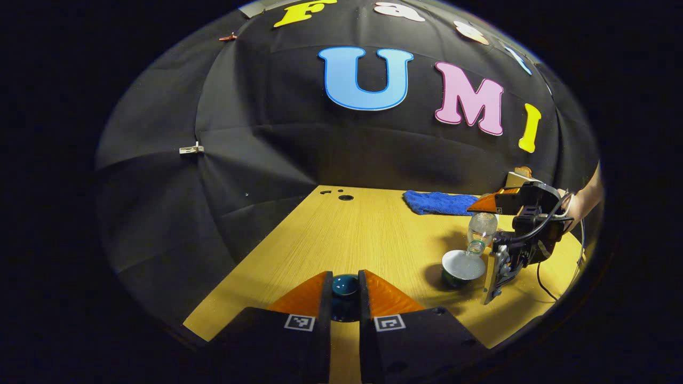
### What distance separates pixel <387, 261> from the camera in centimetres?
28.5 cm

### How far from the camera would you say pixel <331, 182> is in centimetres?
70.5 cm

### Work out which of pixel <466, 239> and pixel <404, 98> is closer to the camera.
Pixel <466, 239>

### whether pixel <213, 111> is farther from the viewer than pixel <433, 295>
Yep

